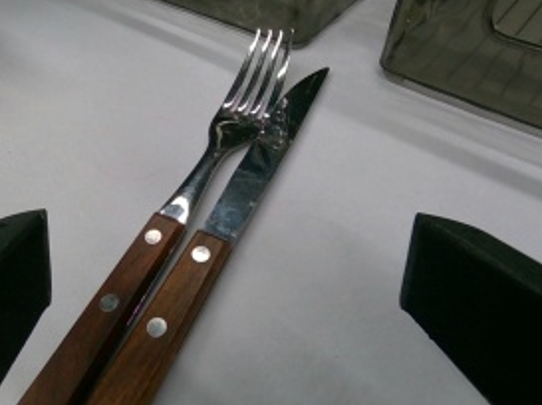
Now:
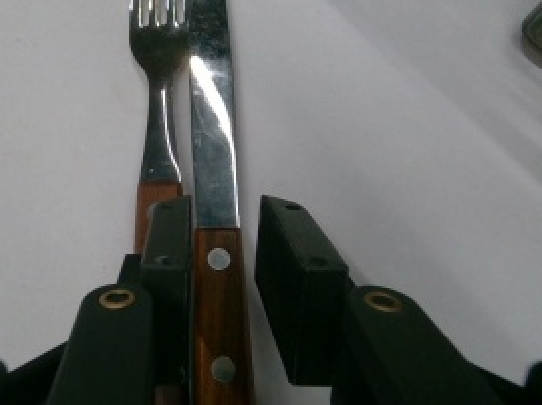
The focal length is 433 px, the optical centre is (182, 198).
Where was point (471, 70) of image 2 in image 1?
[358, 97]
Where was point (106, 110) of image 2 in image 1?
[94, 183]
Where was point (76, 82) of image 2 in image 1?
[65, 169]
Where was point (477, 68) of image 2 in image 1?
[362, 95]
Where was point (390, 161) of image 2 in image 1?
[324, 165]
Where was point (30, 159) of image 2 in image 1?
hidden
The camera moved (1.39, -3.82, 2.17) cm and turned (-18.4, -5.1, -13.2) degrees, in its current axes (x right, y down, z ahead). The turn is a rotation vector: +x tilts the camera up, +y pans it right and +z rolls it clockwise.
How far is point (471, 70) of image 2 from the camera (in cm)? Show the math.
Match in image 1: (358, 97)
Lens distortion: small
Corrected for the turn = (358, 97) rotated by (18.4, 5.1, 13.2) degrees = (471, -16)
Parallax in y = -16 − 70 = -86 px
Pixels from centre = -16 − 198 = -214 px
Depth = (focal length × move down − pixels from centre × move ahead) / parallax = (433 × (-3.82) − (-214) × 2.17) / (-86) = (-1654.06 − (-464.38)) / (-86) = -1189.68 / (-86) = 13.8 cm
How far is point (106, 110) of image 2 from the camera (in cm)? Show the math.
Match in image 1: (94, 183)
Lens distortion: small
Corrected for the turn = (94, 183) rotated by (18.4, 5.1, 13.2) degrees = (151, 23)
Parallax in y = 23 − 110 = -87 px
Pixels from centre = 23 − 198 = -175 px
Depth = (focal length × move down − pixels from centre × move ahead) / parallax = (433 × (-3.82) − (-175) × 2.17) / (-87) = (-1654.06 − (-379.75)) / (-87) = -1274.31 / (-87) = 14.6 cm
